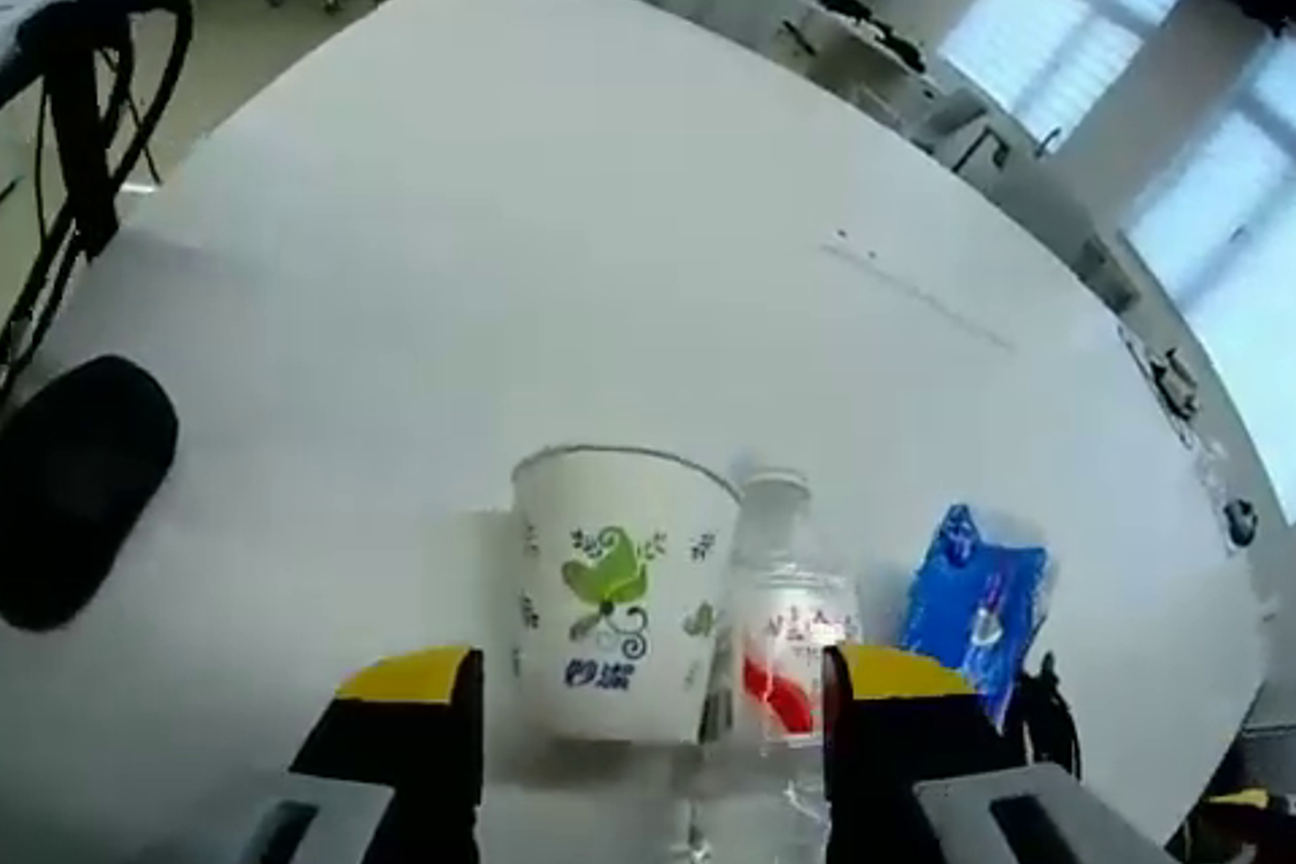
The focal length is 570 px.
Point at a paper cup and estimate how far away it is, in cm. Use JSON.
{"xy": [627, 527], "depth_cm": 14.7}
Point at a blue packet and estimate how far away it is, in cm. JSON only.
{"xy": [976, 603], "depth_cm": 22.8}
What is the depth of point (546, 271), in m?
0.281
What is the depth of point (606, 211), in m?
0.335
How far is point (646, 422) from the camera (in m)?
0.252
